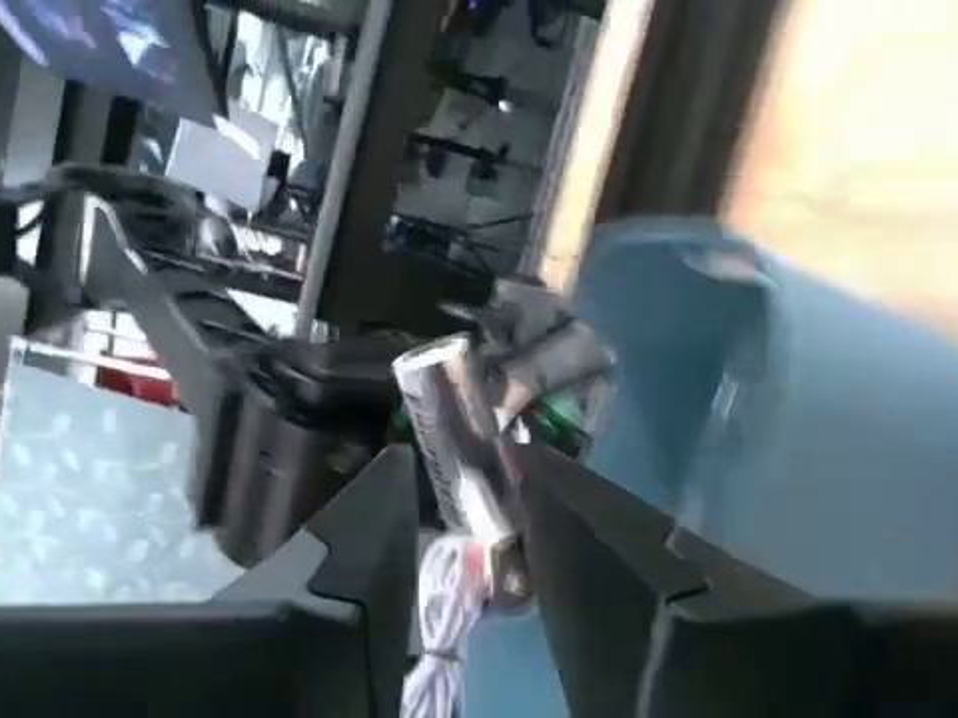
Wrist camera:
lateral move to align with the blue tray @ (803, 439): right 5.4 cm
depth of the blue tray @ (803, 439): 10.8 cm
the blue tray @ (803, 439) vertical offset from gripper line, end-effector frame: up 0.5 cm
